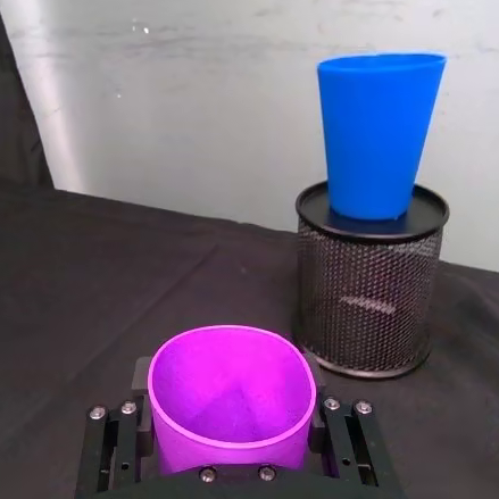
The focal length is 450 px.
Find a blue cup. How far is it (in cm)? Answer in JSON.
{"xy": [377, 98], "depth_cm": 21.4}
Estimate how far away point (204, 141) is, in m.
0.806
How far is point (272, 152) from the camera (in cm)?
74.6
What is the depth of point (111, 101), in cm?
87.6
